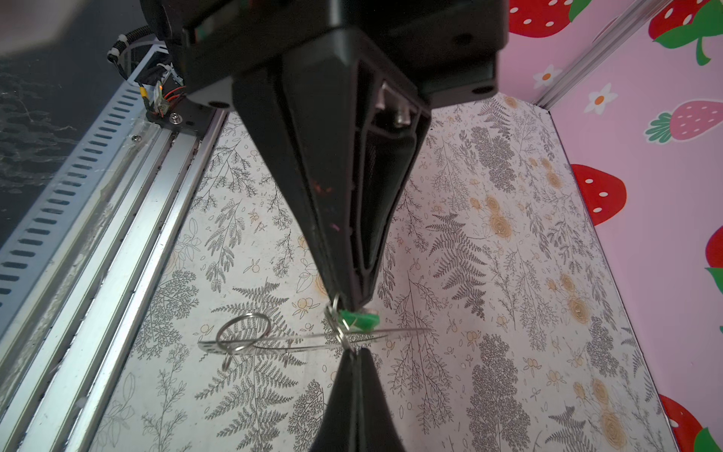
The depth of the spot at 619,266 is 49.0 centimeters.
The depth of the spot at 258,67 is 7.0 centimeters.
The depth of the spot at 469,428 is 29.3 centimeters.
